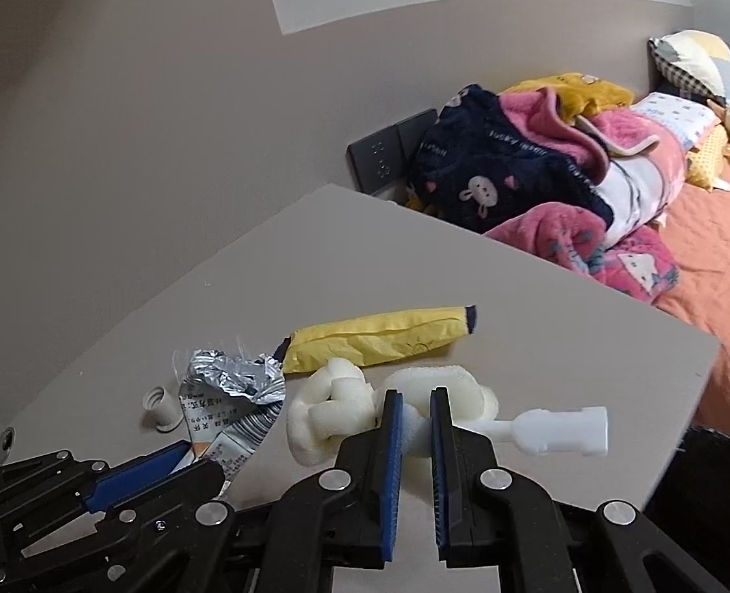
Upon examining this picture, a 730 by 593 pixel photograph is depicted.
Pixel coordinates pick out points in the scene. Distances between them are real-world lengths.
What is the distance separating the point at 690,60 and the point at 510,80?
3.526 ft

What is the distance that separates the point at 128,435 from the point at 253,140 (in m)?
0.359

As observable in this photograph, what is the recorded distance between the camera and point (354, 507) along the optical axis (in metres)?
0.075

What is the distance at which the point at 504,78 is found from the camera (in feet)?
2.167

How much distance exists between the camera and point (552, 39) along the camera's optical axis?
2.284 ft

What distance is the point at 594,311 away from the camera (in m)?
0.252

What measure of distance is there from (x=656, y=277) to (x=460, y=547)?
0.605 metres

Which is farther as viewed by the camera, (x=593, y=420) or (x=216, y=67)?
(x=216, y=67)

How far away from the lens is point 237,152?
45.1 cm

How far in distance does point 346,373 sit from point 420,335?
12.5 centimetres

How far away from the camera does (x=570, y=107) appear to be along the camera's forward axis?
1.672 ft

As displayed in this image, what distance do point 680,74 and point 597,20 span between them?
1.962ft

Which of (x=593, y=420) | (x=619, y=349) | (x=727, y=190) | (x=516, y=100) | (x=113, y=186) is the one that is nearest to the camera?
(x=593, y=420)

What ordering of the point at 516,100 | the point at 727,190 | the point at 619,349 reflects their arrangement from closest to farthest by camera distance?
the point at 619,349
the point at 516,100
the point at 727,190

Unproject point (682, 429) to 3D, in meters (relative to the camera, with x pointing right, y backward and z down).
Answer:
(0.181, -0.167, 0.078)

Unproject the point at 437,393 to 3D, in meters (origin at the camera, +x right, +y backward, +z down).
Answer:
(0.022, -0.121, 0.030)

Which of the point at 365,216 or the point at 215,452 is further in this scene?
the point at 365,216

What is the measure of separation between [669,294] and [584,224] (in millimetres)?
344

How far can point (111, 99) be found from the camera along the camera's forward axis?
1.083 ft

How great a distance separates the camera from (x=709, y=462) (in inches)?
8.78

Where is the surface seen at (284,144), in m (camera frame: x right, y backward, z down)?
(-0.108, -0.483, -0.195)

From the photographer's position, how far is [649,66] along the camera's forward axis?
1.082 metres

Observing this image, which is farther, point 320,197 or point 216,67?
point 320,197
